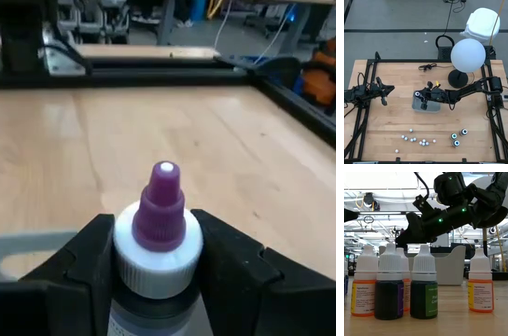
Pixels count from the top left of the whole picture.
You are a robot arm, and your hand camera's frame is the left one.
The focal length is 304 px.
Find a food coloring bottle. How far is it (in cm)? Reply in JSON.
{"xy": [157, 245], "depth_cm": 8.1}
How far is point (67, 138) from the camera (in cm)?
33.0
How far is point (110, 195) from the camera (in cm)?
27.1
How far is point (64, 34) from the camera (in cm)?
41.5
